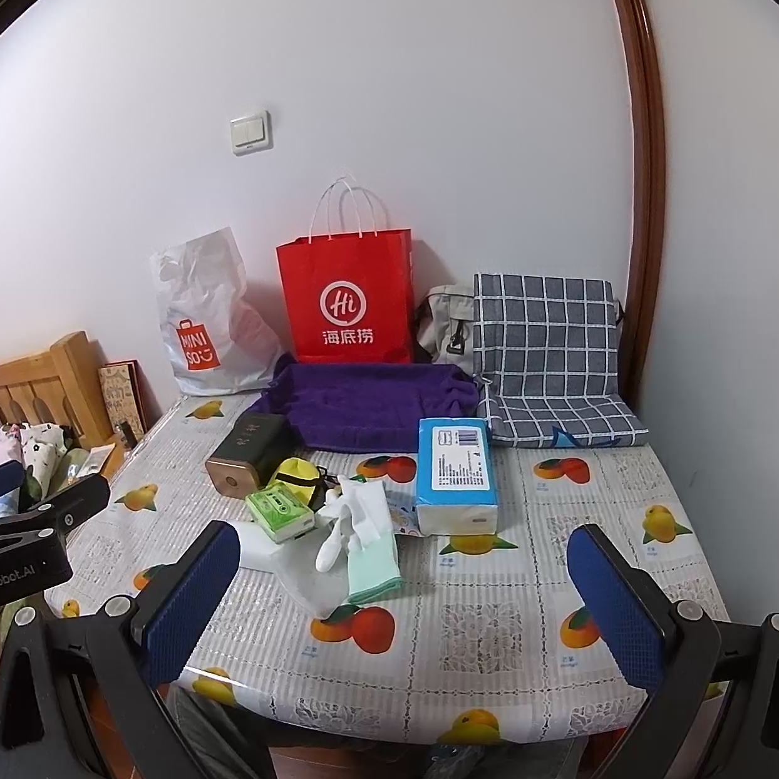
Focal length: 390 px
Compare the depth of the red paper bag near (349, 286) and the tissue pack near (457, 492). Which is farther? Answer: red paper bag
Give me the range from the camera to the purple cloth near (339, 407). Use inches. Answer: 26.0
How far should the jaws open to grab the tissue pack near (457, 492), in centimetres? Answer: 8.7
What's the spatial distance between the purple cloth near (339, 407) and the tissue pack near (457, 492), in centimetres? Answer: 31.7
